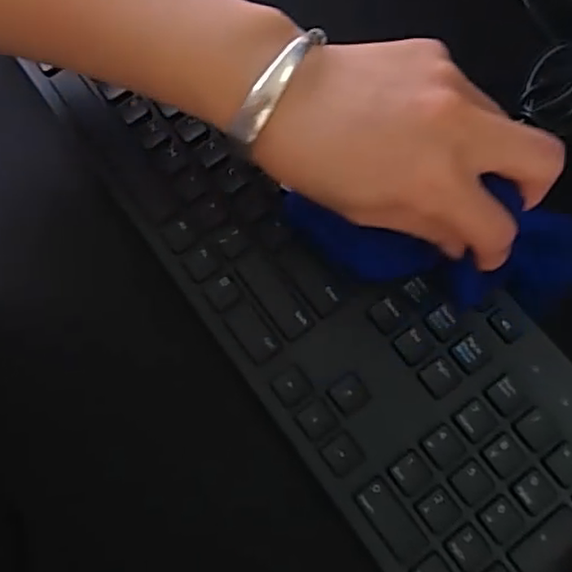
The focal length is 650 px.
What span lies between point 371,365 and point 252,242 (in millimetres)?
84

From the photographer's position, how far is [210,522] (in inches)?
13.94

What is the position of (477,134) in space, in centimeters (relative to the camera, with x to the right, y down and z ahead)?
(7.5, -5.9, 24.7)

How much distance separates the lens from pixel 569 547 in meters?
0.278

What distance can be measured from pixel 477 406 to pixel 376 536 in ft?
0.241

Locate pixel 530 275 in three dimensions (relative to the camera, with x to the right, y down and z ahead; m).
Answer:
(0.117, -0.006, 0.305)

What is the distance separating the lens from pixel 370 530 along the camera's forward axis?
287mm

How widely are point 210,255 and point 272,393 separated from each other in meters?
0.075

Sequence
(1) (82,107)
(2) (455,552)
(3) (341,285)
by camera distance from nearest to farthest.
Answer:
1. (2) (455,552)
2. (3) (341,285)
3. (1) (82,107)

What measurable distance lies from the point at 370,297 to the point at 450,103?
10.5 centimetres

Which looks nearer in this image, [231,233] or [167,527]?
[231,233]

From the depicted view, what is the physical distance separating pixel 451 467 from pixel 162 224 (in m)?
0.182

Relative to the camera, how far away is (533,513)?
0.928ft

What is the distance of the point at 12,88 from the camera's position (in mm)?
360

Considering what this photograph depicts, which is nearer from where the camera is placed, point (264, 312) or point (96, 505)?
point (264, 312)

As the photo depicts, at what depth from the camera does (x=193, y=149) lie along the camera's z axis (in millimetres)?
342

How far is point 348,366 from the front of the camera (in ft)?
1.004

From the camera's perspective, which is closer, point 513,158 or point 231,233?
point 513,158

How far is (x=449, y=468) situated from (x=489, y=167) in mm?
134

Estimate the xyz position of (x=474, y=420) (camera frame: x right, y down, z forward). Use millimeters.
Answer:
(86, 61, 295)

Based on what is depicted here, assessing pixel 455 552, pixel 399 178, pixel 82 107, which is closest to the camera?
pixel 399 178

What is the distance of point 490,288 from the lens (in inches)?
12.11

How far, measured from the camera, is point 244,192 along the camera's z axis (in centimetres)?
33.1
